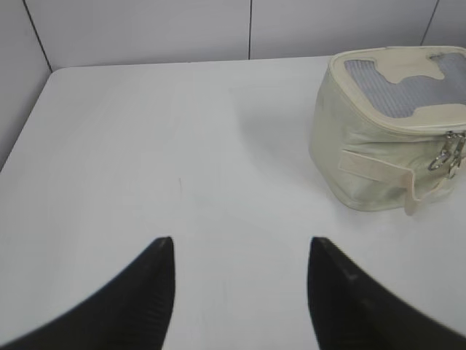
<question>How big is the sideways gap from the hand to the bag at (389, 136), and which way? Report lengths in m.</question>
<answer>0.148 right</answer>
<question>how far do the fingers have to go forward to get to the bag
Report lengths in m. Leave out the unit.</question>
<answer>0.236</answer>
